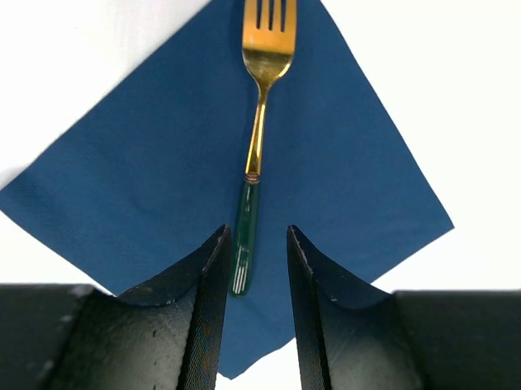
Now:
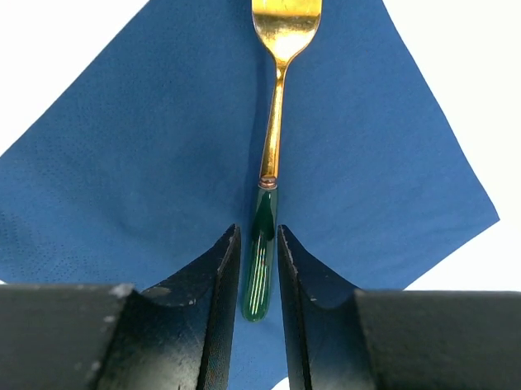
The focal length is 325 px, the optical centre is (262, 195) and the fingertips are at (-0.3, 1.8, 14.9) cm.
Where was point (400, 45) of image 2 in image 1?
[362, 77]
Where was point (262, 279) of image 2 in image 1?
[245, 261]
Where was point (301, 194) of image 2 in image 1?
[280, 190]
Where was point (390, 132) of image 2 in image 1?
[354, 145]
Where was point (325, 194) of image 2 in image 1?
[300, 192]
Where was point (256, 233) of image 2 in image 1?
[240, 219]
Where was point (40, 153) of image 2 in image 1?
[81, 143]
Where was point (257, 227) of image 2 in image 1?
[241, 214]
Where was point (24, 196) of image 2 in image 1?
[64, 175]
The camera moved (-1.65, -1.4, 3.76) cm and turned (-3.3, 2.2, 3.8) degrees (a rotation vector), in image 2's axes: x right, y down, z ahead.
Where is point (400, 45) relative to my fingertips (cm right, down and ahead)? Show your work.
In image 1: (362, 77)
Lens distortion: small
Without the rotation = (362, 77) rotated by (3.3, -2.2, -3.8) degrees = (342, 51)
Shift in x = 342 - 400 = -58 px
Pixels from centre = 342 - 262 = 80 px
Depth = (focal length * move right - pixels from centre * move ahead) / shift = (325 * (-1.65) - 80 * 3.76) / (-58) = (-536.25 - 300.8) / (-58) = -837.05 / (-58) = 14.4 cm
Right of the camera = (x - centre x) * depth / focal length = (400 - 262) * 14.4 / 325 = 6.1 cm
Down from the camera = (y - centre y) * depth / focal length = (45 - 195) * 14.4 / 325 = -6.6 cm
Offset = (right, down, depth) - fingertips = (6.1, -6.6, 14.4) - (-0.3, 1.8, 14.9) = (6.4, -8.4, -0.5) cm
Is that point where the fingertips would close? no
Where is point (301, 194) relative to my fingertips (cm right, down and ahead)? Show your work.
In image 1: (280, 190)
Lens distortion: small
Without the rotation = (280, 190) rotated by (3.3, -2.2, -3.8) degrees = (267, 170)
Shift in x = 267 - 301 = -34 px
Pixels from centre = 267 - 262 = 5 px
Depth = (focal length * move right - pixels from centre * move ahead) / shift = (325 * (-1.65) - 5 * 3.76) / (-34) = (-536.25 - 18.8) / (-34) = -555.05 / (-34) = 16.3 cm
Right of the camera = (x - centre x) * depth / focal length = (301 - 262) * 16.3 / 325 = 2.0 cm
Down from the camera = (y - centre y) * depth / focal length = (194 - 195) * 16.3 / 325 = -0.1 cm
Offset = (right, down, depth) - fingertips = (2.0, -0.1, 16.3) - (-0.3, 1.8, 14.9) = (2.3, -1.9, 1.4) cm
Is that point where the fingertips would close? no
